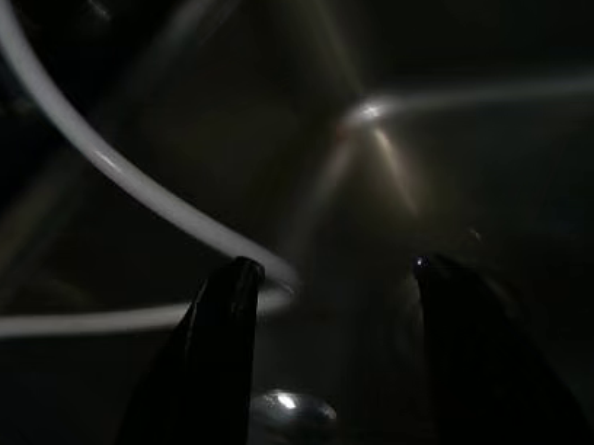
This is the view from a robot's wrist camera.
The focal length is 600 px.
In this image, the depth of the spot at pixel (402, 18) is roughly 52.9 centimeters.
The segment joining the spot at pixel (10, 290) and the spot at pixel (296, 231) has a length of 25.5 centimeters.
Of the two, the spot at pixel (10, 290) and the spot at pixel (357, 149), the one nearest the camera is the spot at pixel (10, 290).
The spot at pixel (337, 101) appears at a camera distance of 57.3 centimeters.
